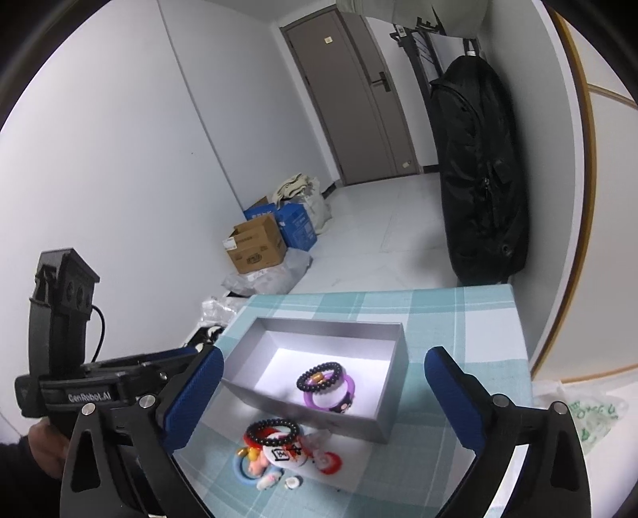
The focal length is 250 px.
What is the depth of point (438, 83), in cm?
29.0
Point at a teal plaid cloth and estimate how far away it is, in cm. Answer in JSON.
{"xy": [406, 479], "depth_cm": 14.2}
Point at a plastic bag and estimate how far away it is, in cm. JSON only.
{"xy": [278, 279], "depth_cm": 117.1}
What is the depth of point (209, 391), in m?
0.086
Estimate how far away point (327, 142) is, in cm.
228.3
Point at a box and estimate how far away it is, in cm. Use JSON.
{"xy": [255, 245], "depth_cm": 118.1}
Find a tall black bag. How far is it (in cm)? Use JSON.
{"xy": [483, 193], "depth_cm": 31.7}
